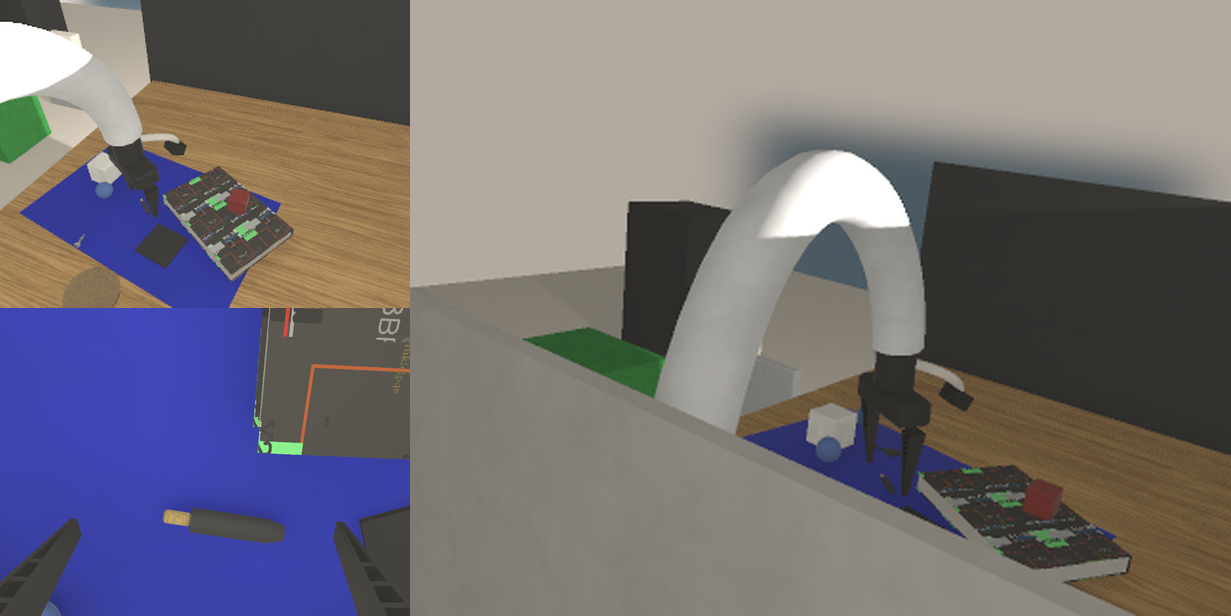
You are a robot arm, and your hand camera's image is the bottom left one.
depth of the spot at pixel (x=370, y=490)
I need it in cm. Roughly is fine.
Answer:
13 cm, roughly.
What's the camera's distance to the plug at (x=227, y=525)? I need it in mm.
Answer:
It's roughly 136 mm from the lens.
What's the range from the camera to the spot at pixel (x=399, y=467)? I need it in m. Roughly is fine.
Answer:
Looks like 0.13 m.
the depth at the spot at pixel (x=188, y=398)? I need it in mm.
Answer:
Somewhere near 124 mm.
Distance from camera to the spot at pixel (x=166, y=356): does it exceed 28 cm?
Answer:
Nope
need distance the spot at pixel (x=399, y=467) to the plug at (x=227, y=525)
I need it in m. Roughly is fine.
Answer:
approx 0.07 m
